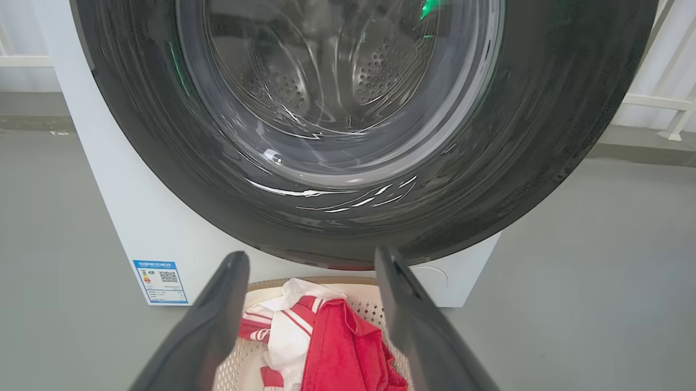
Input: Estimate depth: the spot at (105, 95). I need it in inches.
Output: 11.8
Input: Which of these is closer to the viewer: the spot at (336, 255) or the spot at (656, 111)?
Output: spot at (336, 255)
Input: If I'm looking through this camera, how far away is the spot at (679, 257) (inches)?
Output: 32.1
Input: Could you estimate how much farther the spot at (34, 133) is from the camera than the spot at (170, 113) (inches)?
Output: 25.3
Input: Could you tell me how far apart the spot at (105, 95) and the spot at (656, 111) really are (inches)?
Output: 63.8
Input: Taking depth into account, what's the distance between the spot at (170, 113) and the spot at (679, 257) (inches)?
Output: 44.7
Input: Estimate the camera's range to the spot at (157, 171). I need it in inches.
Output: 14.0
